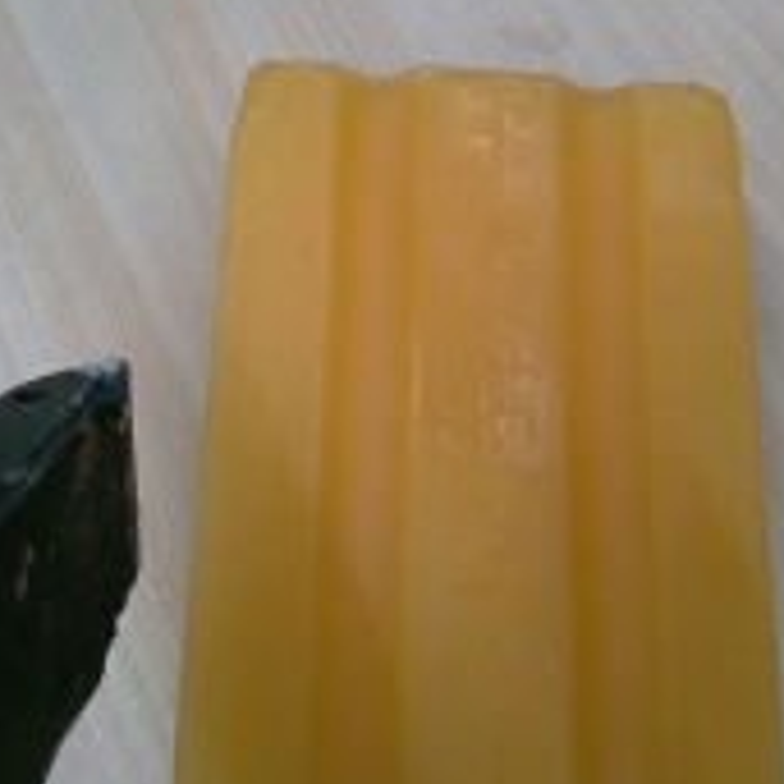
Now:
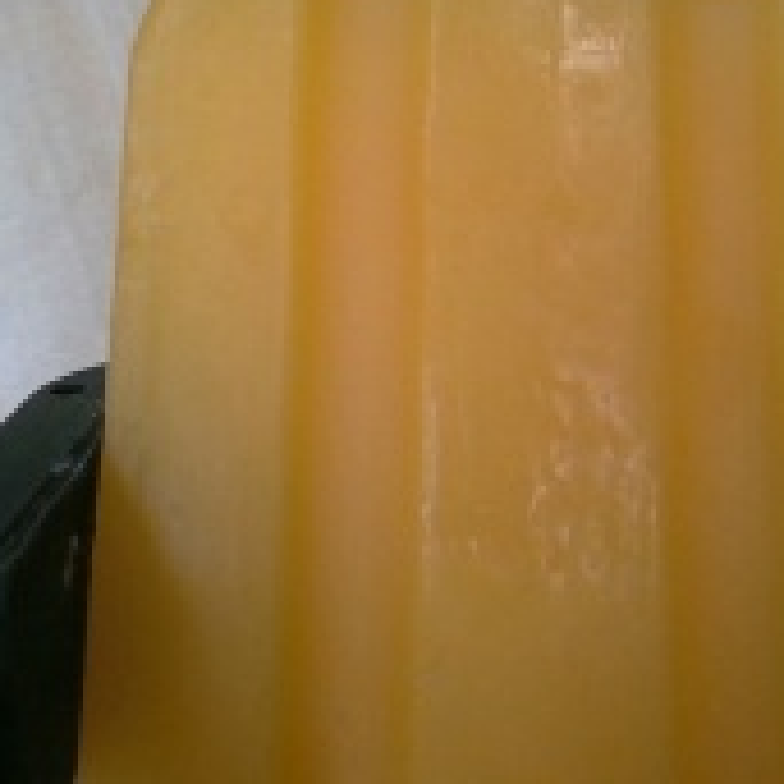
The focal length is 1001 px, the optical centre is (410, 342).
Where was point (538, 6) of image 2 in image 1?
moved
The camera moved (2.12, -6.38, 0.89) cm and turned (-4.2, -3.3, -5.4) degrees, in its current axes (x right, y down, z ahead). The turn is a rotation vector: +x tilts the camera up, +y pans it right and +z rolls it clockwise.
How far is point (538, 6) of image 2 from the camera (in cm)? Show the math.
In image 1: it moved, so can't triangulate
Estimated depth ≈ 8.1 cm
